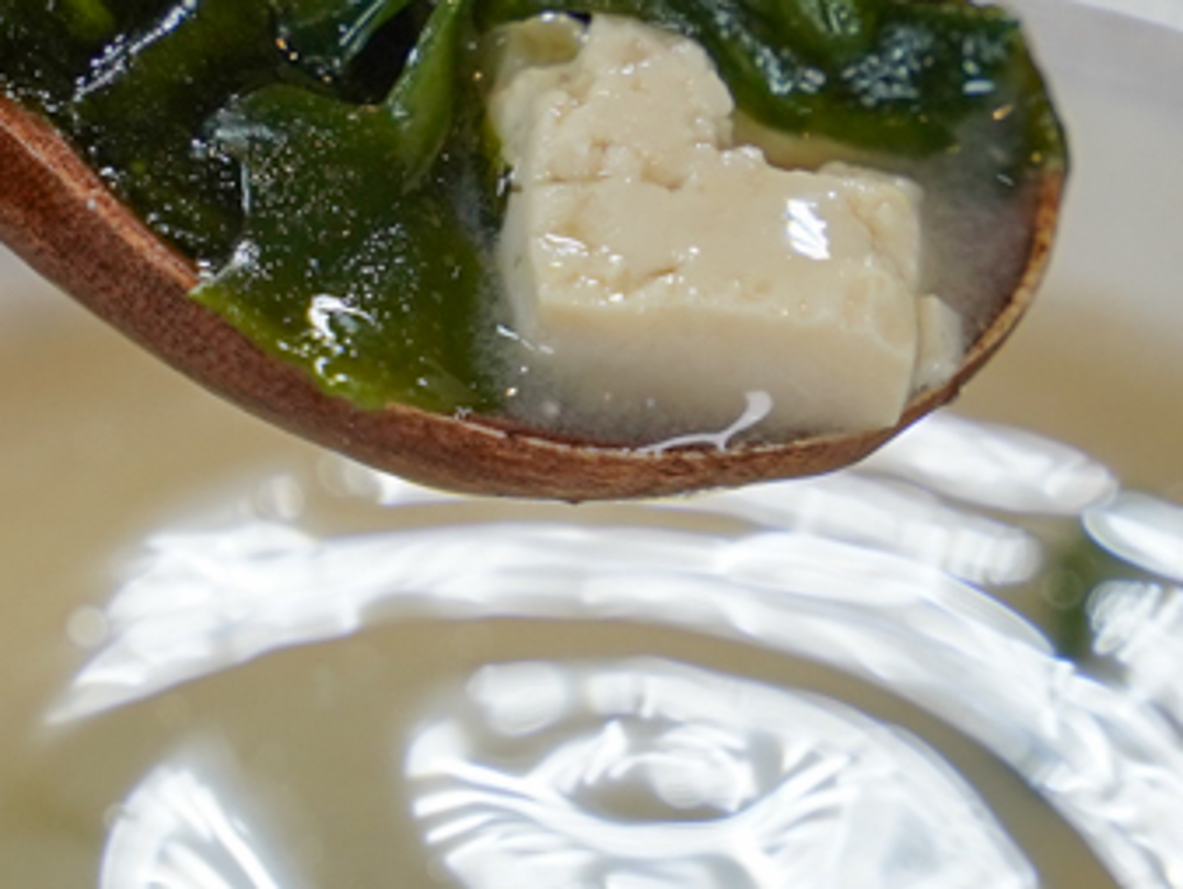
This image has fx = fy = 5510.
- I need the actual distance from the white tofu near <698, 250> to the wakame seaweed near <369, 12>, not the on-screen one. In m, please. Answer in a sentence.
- A string stretched from the white tofu near <698, 250> to the wakame seaweed near <369, 12> would measure 0.020 m.
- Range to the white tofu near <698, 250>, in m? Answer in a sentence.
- In this image, the depth of the white tofu near <698, 250> is roughly 0.244 m.
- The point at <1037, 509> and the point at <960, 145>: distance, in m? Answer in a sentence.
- The distance of the point at <1037, 509> from the point at <960, 145> is about 0.039 m.
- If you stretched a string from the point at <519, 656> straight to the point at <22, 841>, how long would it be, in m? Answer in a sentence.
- A straight line from the point at <519, 656> to the point at <22, 841> would be 0.029 m long.
